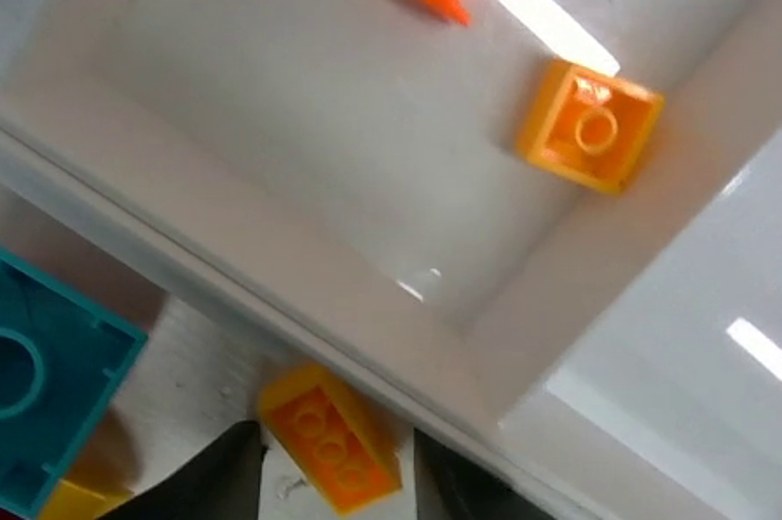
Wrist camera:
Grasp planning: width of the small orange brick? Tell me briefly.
Something like 17 millimeters.
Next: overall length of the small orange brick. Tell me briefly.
32 millimeters end to end.
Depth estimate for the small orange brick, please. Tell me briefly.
Looks like 134 millimeters.
